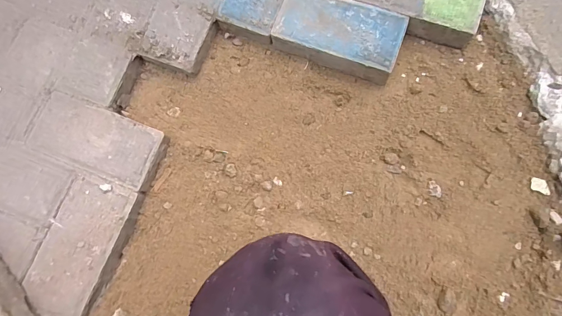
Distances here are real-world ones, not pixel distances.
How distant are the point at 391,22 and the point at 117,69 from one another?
46.6cm

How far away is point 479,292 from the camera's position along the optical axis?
1.737 feet

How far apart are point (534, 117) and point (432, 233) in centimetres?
25.2

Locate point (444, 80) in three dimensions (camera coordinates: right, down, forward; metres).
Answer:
(0.281, -0.133, 0.590)

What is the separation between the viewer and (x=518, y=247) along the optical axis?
20.96 inches

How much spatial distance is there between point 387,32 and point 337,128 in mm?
176

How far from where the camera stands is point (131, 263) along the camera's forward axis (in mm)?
585

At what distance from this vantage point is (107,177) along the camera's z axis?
57.1cm

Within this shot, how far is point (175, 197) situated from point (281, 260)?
0.412 metres

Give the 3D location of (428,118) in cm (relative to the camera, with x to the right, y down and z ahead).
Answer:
(24.9, -6.8, 58.5)

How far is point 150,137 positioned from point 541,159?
62.0cm

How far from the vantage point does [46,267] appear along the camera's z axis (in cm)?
55.5

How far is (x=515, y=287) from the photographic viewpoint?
1.716 ft

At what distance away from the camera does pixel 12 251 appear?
55.9cm

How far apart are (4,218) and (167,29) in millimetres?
395

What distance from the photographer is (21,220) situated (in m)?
0.564

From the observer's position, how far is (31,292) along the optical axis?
21.59 inches

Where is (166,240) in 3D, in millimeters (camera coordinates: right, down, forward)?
(-188, 136, 595)
